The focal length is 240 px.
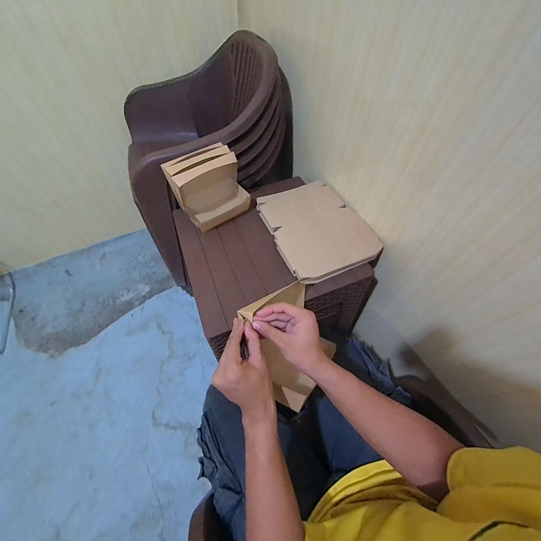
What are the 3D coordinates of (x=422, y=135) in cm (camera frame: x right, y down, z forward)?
(28.8, -25.6, 45.8)

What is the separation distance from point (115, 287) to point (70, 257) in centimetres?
36.6

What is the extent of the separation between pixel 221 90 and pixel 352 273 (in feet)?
3.025

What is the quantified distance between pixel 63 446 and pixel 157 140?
49.79 inches

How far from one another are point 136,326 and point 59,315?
39.8 cm

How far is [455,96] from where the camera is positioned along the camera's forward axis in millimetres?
383

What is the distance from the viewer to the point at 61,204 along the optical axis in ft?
4.035

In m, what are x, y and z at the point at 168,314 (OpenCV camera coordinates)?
(-0.508, 0.221, 1.207)

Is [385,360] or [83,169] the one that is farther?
[83,169]

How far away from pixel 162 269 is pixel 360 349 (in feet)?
3.714

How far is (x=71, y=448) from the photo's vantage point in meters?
0.902

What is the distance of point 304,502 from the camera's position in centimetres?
47.2

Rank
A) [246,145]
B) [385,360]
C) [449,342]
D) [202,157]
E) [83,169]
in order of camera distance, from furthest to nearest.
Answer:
1. [83,169]
2. [385,360]
3. [246,145]
4. [202,157]
5. [449,342]

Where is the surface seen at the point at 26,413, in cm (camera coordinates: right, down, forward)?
(-99.1, 58.3, 98.3)

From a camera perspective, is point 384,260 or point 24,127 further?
point 24,127

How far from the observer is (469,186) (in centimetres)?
40.6

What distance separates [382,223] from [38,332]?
5.103 ft

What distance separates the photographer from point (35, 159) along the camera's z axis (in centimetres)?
106.7

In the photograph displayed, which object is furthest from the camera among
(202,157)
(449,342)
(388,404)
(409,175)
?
(202,157)

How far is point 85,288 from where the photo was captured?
1289 mm

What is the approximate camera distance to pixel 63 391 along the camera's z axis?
1.014 m

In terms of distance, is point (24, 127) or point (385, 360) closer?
point (385, 360)

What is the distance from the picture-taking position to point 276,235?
0.671 meters
